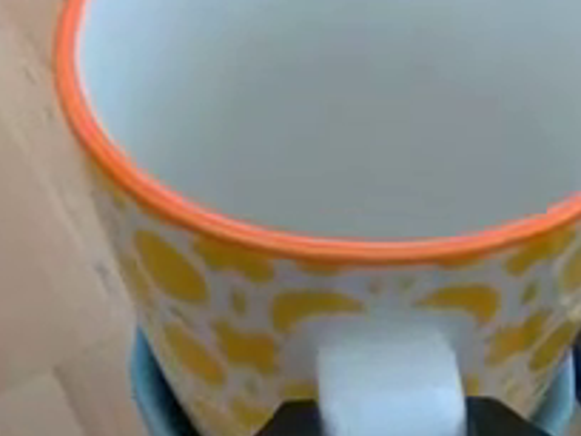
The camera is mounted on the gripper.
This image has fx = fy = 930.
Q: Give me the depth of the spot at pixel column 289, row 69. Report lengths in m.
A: 0.165 m
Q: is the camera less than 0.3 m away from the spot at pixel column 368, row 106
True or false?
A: true
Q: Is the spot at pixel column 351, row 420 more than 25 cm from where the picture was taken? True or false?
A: false
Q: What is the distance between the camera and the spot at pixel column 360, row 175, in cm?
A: 17.3 cm
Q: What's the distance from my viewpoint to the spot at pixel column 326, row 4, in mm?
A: 162 mm
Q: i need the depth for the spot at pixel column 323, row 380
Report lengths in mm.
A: 110 mm
